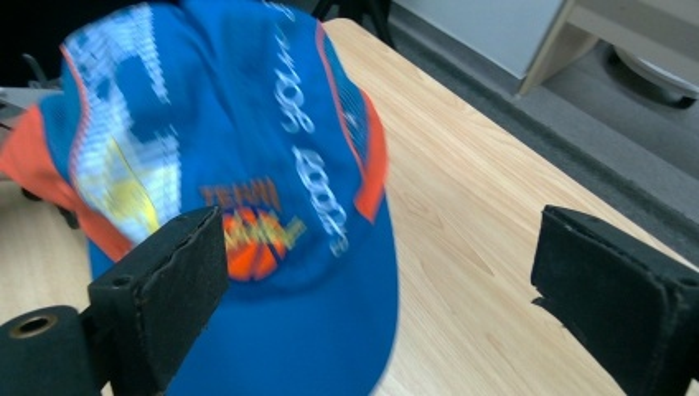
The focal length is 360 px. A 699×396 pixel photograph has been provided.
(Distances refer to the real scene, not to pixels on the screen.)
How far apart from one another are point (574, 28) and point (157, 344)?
1.682m

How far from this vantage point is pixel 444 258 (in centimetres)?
38.0

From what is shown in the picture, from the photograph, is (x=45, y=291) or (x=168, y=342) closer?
(x=168, y=342)

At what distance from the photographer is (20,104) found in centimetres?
27.7

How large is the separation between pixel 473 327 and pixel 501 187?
0.597 feet

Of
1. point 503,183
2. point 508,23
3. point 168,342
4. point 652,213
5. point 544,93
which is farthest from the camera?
point 544,93

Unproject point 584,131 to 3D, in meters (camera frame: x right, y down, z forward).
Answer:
(0.900, -0.254, 1.360)

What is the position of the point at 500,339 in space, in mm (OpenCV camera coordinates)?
(142, 133, 335)

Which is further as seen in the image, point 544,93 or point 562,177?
point 544,93

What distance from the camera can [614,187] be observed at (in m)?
1.211

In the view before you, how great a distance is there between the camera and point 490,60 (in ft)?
4.800

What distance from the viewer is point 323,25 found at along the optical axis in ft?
2.056

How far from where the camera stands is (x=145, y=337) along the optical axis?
0.060 meters

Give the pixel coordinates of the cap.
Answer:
(246, 165)

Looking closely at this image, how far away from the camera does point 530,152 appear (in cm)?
47.4

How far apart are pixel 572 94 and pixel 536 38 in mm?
351

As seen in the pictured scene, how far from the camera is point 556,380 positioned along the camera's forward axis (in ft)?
1.042

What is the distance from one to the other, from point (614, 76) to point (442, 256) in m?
1.708
